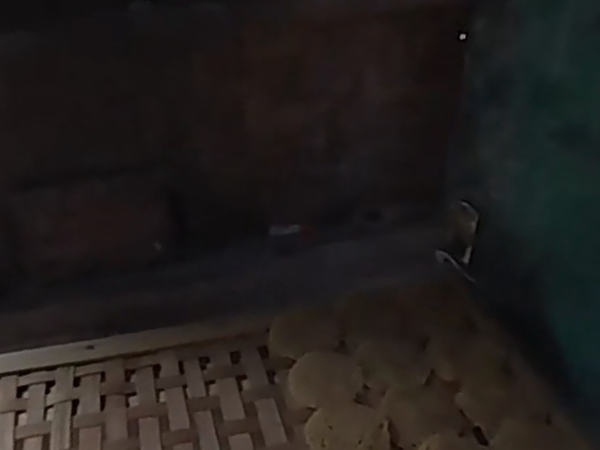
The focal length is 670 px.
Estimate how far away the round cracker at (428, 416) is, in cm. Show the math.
Edges: (388, 420), (454, 400)
Physical span ≈ 6.9 cm
Span in pixels = √((454 - 388)² + (420 - 400)²) = 69 px
Distance = focal length × physical span / span in pixels = 670 × 6.9 / 69 = 67.0 cm
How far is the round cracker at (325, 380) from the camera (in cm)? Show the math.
Edges: (286, 380), (364, 380)
Physical span ≈ 8.2 cm
Span in pixels = 364 - 286 = 78 px
Distance = focal length × physical span / span in pixels = 670 × 8.2 / 78 = 70.4 cm
